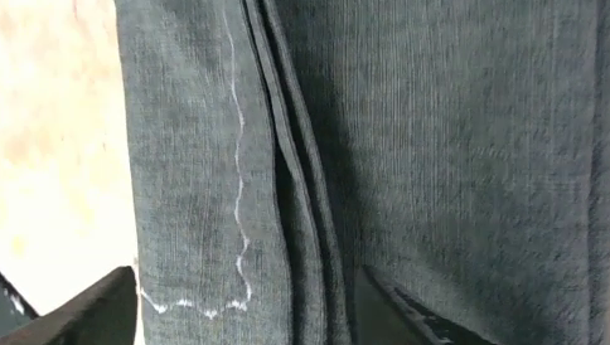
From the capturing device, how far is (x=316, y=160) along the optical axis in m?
0.161

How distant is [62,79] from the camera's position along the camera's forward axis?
24.5cm

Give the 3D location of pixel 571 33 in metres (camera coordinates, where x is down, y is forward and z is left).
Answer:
(-0.030, 0.126, -0.058)

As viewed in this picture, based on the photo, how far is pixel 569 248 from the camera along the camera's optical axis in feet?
0.435

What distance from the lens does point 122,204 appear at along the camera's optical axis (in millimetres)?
235

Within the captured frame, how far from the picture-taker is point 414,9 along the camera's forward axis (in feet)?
0.486

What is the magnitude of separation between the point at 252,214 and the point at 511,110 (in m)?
0.080

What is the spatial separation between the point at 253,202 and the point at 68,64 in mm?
129

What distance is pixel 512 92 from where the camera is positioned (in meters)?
0.135

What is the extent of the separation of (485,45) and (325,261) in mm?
73

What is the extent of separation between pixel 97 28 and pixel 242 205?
0.112 m

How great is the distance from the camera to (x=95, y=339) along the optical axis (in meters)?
0.102

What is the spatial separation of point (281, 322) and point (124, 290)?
0.196ft

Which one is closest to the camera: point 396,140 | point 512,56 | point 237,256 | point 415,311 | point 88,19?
point 415,311

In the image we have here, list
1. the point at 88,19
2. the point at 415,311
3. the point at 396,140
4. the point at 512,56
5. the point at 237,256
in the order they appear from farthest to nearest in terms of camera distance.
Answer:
the point at 88,19 > the point at 237,256 > the point at 396,140 > the point at 512,56 > the point at 415,311

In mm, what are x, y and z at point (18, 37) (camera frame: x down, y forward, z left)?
(-66, 258, 140)

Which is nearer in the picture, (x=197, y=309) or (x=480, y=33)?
(x=480, y=33)

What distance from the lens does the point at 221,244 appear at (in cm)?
17.9

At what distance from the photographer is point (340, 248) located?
0.166 meters

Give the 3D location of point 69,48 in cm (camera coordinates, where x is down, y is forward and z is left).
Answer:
(-5.5, 23.8, 10.5)

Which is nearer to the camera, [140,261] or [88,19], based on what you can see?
[140,261]

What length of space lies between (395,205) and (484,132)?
32mm

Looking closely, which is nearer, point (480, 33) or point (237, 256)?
point (480, 33)
